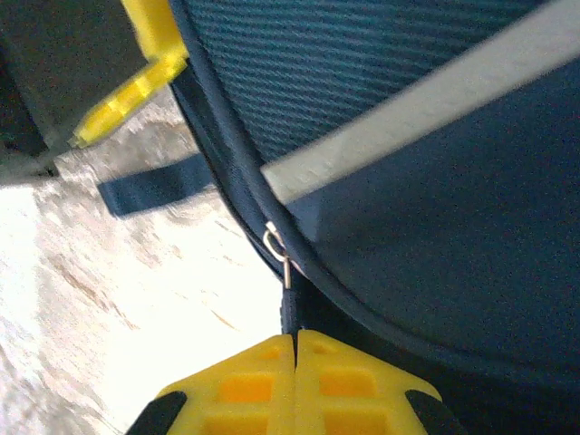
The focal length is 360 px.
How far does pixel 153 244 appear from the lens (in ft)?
0.77

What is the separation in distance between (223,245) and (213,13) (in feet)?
0.43

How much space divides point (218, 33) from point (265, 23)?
0.01 meters

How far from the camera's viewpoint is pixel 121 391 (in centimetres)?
27.6

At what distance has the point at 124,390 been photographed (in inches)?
10.81

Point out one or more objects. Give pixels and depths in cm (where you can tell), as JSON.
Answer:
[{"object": "loose dark strap", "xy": [155, 186], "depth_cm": 21.7}, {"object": "small metal ring", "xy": [276, 246]}]

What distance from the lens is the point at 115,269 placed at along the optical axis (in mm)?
259

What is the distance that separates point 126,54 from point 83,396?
1.059ft

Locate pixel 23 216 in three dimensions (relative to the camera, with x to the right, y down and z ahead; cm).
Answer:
(-24.6, -0.2, 32.1)

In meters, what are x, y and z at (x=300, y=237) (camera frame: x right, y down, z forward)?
(0.003, 0.006, 0.098)

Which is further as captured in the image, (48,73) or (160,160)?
(160,160)

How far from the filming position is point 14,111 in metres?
0.09

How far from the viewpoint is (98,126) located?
0.12 meters

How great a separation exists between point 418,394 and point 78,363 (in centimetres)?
33.5

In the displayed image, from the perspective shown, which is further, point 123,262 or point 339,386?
point 123,262

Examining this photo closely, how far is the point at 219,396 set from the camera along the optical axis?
0.07m

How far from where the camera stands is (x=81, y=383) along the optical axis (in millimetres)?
308

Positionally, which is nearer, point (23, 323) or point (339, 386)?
point (339, 386)
